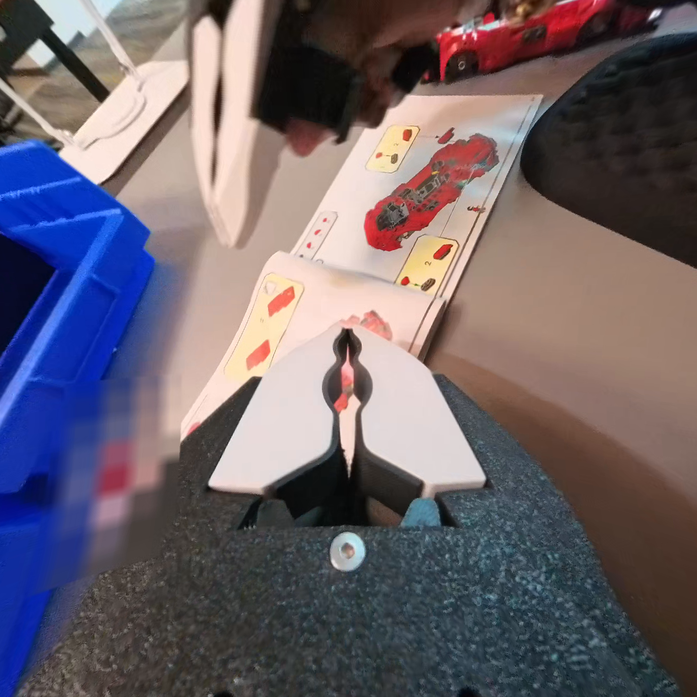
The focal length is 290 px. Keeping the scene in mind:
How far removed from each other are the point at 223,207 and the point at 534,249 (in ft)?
0.558

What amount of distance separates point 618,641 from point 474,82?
32.4 cm

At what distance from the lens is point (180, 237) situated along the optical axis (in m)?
0.276

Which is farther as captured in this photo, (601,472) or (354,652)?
(601,472)

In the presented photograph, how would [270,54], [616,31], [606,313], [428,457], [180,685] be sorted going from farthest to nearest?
[616,31] → [606,313] → [270,54] → [428,457] → [180,685]

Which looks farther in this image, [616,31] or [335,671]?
[616,31]

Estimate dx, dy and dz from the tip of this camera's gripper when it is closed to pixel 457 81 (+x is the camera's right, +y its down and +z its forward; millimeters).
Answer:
(90, -210, 95)

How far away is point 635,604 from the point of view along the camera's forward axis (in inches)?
4.41

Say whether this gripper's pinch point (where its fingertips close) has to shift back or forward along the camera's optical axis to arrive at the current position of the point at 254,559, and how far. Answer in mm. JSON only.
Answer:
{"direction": "back", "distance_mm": 95}

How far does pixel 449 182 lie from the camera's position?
0.207 meters

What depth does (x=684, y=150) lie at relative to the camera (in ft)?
0.478

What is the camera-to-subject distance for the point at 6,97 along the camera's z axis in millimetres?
1412

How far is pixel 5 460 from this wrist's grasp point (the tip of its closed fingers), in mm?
207

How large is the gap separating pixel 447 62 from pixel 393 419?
293mm

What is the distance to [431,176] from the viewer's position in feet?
0.702

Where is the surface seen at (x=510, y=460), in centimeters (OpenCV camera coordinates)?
(3.8, 2.6, 6.9)

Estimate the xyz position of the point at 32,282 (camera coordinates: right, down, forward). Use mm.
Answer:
(-310, -65, 287)

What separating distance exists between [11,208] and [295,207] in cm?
23.1

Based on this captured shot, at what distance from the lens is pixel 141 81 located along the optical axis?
42.1 cm

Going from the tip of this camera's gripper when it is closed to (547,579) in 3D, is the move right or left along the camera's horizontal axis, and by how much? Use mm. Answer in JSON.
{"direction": "right", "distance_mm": 32}

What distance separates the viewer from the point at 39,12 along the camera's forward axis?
1024 mm

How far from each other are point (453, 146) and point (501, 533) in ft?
0.824

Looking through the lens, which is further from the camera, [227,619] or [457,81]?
[457,81]

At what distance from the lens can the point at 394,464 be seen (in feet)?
0.223

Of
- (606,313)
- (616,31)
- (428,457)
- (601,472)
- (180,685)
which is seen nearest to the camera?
(180,685)

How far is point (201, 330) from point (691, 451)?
28.3cm

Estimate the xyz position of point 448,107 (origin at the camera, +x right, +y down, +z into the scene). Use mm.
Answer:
(80, -191, 232)
